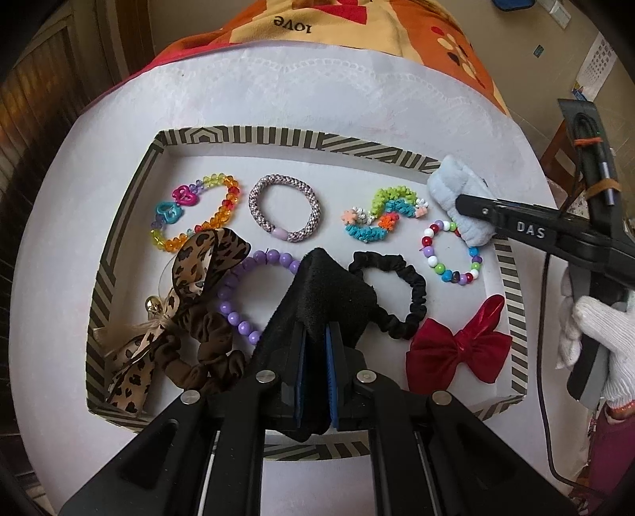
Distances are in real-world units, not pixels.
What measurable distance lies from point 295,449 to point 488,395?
17.5cm

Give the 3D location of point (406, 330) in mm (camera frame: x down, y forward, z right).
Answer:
(45, 157, 62)

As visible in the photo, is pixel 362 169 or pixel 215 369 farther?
pixel 362 169

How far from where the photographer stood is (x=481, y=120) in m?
0.252

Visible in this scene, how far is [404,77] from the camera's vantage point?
220 millimetres

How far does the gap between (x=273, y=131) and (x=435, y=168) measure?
0.509ft

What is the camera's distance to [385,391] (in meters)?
0.068

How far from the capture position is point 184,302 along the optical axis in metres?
0.129

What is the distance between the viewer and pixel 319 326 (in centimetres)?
11.5

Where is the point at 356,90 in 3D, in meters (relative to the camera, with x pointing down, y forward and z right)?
(-0.190, 0.212, 0.043)

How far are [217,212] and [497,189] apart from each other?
0.345 m

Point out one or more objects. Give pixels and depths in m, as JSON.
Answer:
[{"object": "striped box", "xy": [118, 222], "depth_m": 0.128}]

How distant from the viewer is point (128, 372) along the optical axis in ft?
0.341

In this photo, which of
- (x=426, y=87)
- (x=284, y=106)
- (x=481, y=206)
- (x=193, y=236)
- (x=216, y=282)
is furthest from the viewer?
(x=426, y=87)

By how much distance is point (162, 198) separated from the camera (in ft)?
0.557

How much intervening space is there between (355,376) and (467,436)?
0.044m

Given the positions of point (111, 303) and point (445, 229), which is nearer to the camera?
point (111, 303)

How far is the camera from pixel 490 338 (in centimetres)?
15.6
